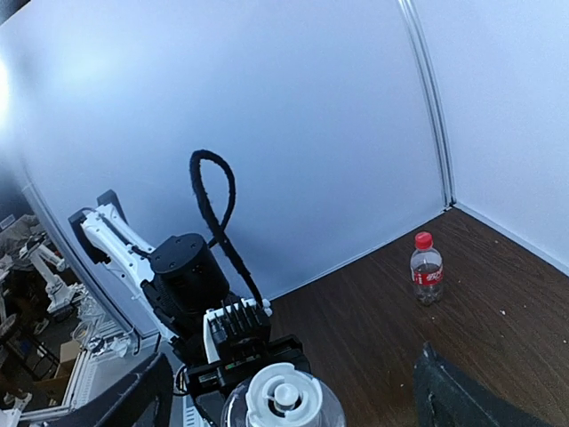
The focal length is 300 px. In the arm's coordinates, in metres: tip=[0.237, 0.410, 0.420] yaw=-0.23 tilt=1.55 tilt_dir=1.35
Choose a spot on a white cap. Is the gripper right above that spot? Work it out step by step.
White cap: at (283, 398)
Spot straight below the gripper: (318, 410)
Offset right in the image ≈ -0.012 m
Offset up in the image ≈ 0.004 m
Image right, in the arm's axes = (cos(yaw), sin(yaw)) = (cos(-0.23), sin(-0.23)) = (0.974, -0.228)
Image up, in the arm's axes = (-sin(yaw), cos(yaw)) = (0.228, 0.974)
Move = offset right × image right + offset up × image up = -0.012 × (0.974, -0.228) + 0.004 × (0.228, 0.974) = (-0.011, 0.007) m
Goal = tip + move = (0.237, 0.410) + (-0.011, 0.007) = (0.226, 0.417) m
Distance to move = √((-0.011)² + 0.007²) = 0.013 m
Lined up (within 0.02 m)? 0.013 < 0.02, so yes
